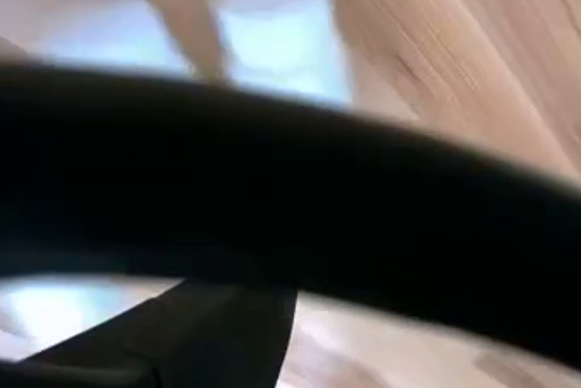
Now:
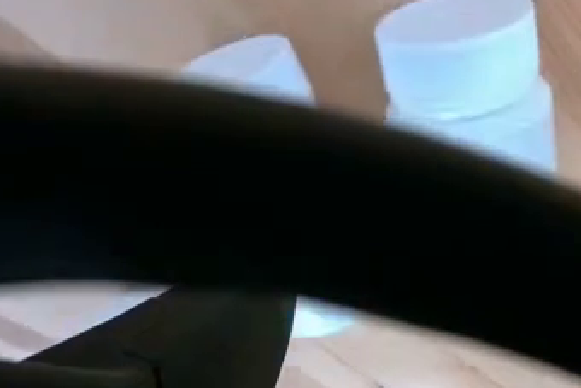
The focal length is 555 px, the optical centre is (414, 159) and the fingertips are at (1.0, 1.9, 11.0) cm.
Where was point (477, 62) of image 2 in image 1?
[297, 29]
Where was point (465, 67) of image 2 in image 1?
[289, 32]
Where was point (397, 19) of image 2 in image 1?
out of view
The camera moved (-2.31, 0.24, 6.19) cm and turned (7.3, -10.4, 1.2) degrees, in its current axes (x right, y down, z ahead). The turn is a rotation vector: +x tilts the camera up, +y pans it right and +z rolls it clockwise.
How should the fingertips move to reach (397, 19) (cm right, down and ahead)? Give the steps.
Same point in image 1: out of view, so can't triangulate
Estimated depth ≈ 13.7 cm
Right of the camera = (x - centre x) · depth / focal length = (397 - 414) · 13.7 / 555 = -0.4 cm
Down from the camera = (y - centre y) · depth / focal length = (19 - 159) · 13.7 / 555 = -3.5 cm
From the fingertips = (right, down, depth) - fingertips = (-0.4, -3.5, 13.7) - (1.0, 1.9, 11.0) = (-1.4, -5.4, 2.7) cm
Between the fingers? no
